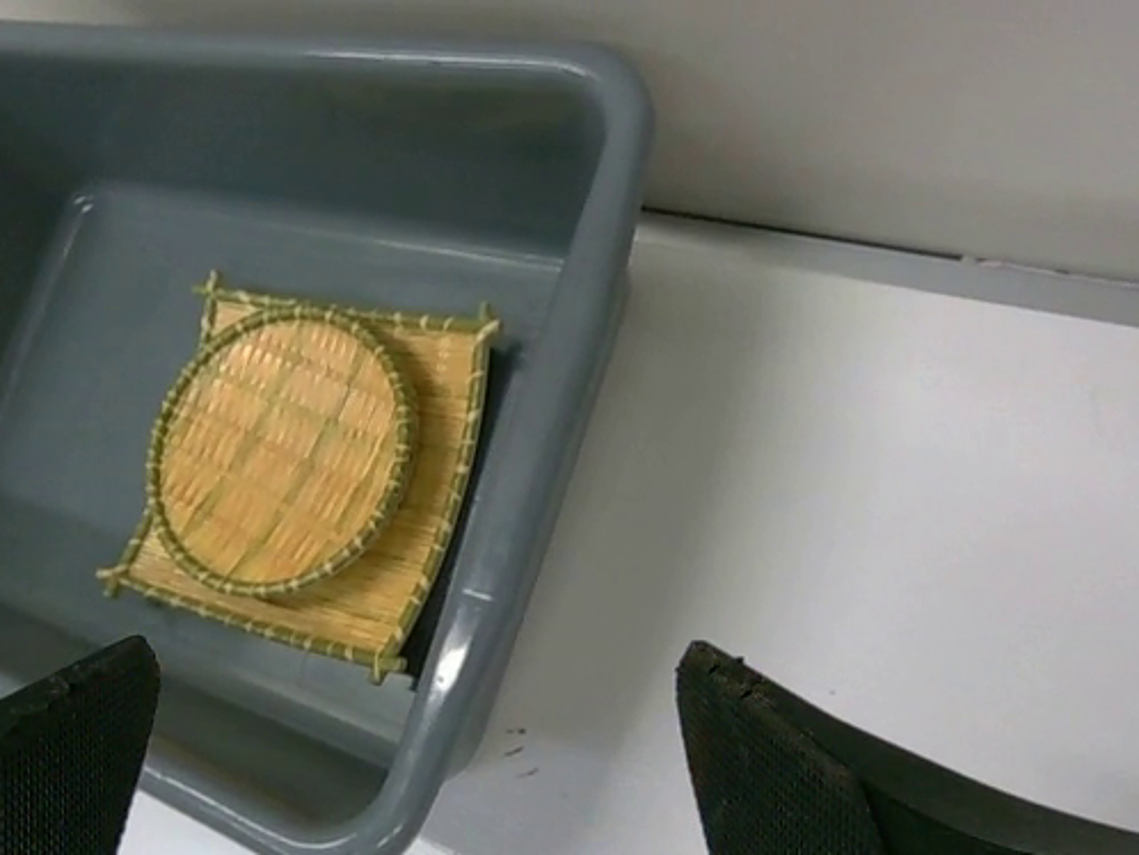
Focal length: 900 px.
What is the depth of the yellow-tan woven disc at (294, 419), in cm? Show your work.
True size: about 17.5 cm
Edge pixels: (230, 591), (335, 311)
Size in the image = sqrt((335 - 230)^2 + (591 - 311)^2) = 299 px
Distance from the camera = focal length * true size / size in the image = 900 * 17.5 / 299 = 52.7 cm
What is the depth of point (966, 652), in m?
0.418
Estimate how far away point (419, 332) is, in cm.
53.2
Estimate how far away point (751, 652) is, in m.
0.452
